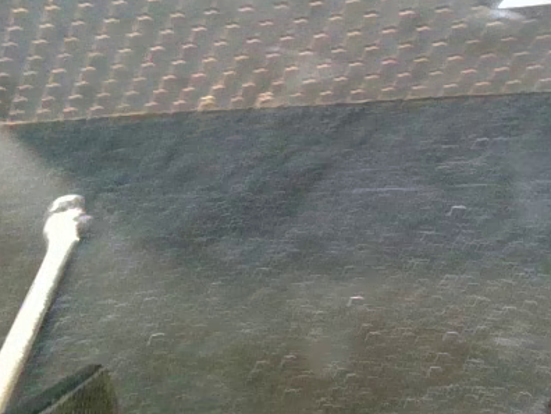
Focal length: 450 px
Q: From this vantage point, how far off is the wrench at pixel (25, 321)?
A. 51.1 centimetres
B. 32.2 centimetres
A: B. 32.2 centimetres
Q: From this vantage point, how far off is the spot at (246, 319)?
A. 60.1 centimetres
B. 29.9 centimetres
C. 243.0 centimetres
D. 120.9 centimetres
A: B. 29.9 centimetres
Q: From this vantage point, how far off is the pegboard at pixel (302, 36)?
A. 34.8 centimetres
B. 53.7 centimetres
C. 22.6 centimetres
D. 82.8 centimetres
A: A. 34.8 centimetres
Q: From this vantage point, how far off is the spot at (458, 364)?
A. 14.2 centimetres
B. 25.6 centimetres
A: B. 25.6 centimetres
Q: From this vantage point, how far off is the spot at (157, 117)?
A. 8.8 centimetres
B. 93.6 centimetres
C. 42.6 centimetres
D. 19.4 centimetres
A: C. 42.6 centimetres
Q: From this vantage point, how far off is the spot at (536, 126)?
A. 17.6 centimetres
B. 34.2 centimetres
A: B. 34.2 centimetres
